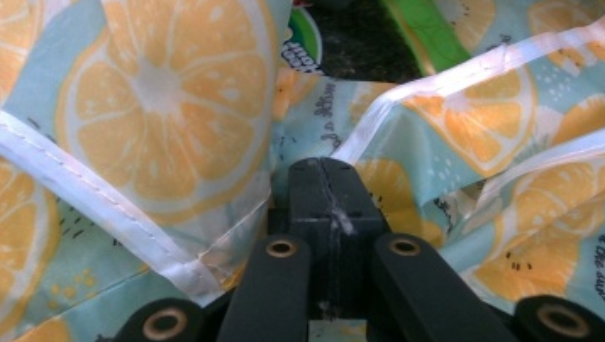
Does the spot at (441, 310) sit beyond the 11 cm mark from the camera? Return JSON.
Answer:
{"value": false}
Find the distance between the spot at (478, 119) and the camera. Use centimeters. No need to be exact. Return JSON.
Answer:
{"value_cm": 13}
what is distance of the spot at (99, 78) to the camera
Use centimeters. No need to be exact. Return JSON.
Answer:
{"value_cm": 9}
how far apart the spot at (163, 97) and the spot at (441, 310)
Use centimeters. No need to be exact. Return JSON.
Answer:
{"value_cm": 7}
